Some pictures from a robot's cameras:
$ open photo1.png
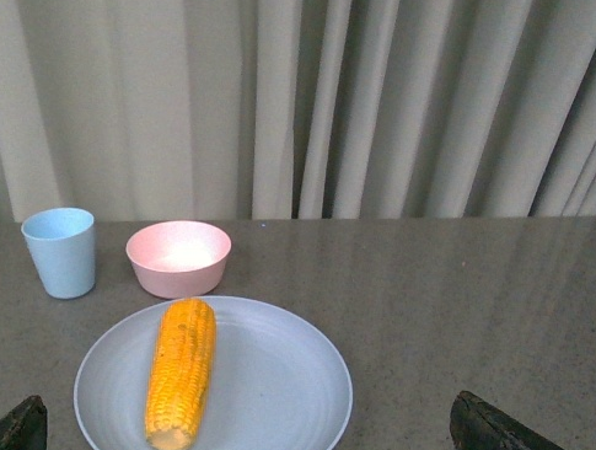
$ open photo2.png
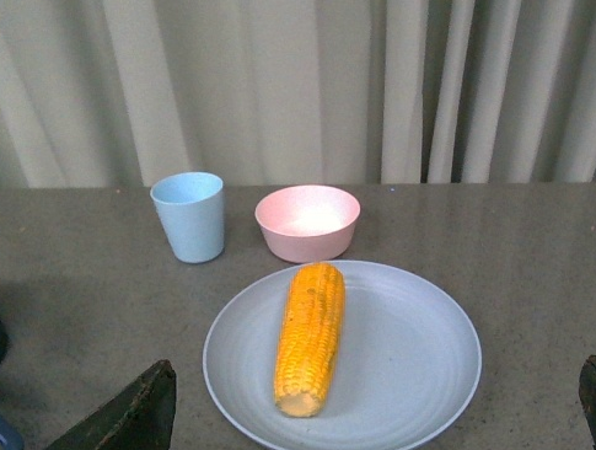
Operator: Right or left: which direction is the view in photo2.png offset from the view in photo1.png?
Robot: Left
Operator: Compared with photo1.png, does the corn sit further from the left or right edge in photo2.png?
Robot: Left
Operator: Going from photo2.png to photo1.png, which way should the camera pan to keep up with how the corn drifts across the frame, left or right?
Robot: Left
